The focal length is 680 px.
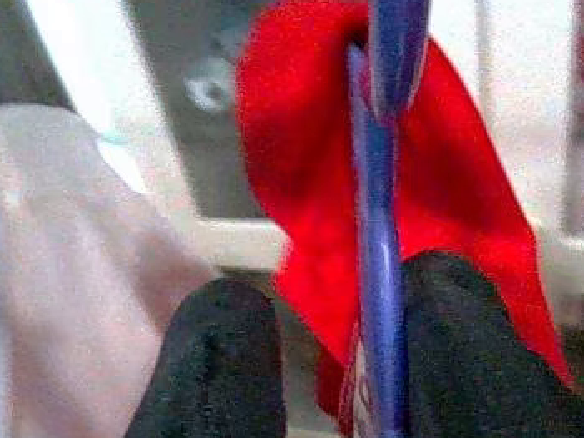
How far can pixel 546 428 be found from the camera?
6.4 cm

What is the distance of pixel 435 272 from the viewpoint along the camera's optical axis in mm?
93

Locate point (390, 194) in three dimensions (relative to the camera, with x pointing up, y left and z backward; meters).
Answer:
(0.004, -0.015, -0.103)

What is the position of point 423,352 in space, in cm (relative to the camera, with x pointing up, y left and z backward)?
(-1.6, -1.6, -8.1)

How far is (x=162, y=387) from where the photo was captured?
7.2cm

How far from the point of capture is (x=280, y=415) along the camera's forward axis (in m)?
0.07

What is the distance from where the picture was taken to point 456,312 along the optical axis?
81 mm

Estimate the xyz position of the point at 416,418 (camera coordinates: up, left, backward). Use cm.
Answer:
(-2.3, -1.4, -7.7)

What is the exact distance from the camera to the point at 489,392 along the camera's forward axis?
6.8cm

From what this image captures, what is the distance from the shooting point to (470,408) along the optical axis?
0.07 m

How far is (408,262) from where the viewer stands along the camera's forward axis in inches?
3.95

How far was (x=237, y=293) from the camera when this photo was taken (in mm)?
88
